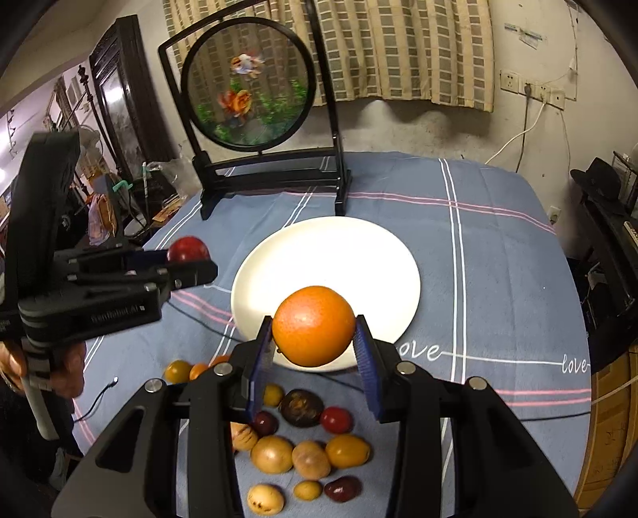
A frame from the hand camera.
For the orange at pixel x=313, y=324, the width is 37 millimeters.
When the orange at pixel x=313, y=324 and the apple at pixel x=187, y=249 are compared by distance to the camera, the closer is the orange.
